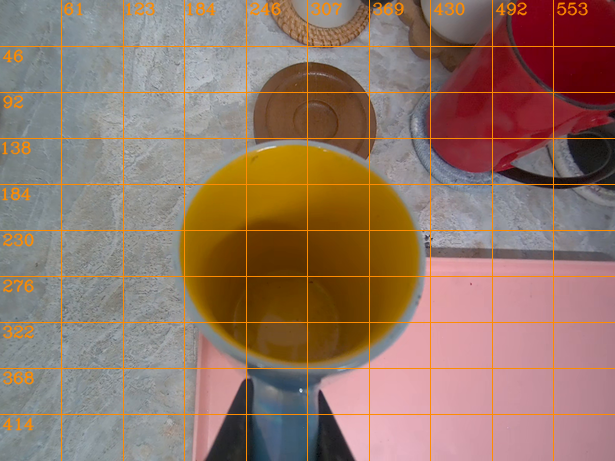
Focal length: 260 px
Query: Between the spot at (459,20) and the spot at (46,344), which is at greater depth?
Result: It would be the spot at (459,20).
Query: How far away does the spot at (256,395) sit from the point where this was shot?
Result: 3 inches.
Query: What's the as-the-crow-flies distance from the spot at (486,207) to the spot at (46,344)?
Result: approx 15 inches
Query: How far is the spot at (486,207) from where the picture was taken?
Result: Looks like 10 inches.
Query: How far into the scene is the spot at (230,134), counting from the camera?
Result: 9 inches from the camera.
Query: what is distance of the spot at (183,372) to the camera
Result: That's 7 inches.
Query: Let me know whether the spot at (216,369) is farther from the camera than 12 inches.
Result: No.
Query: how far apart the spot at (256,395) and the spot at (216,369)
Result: They're about 5 inches apart.
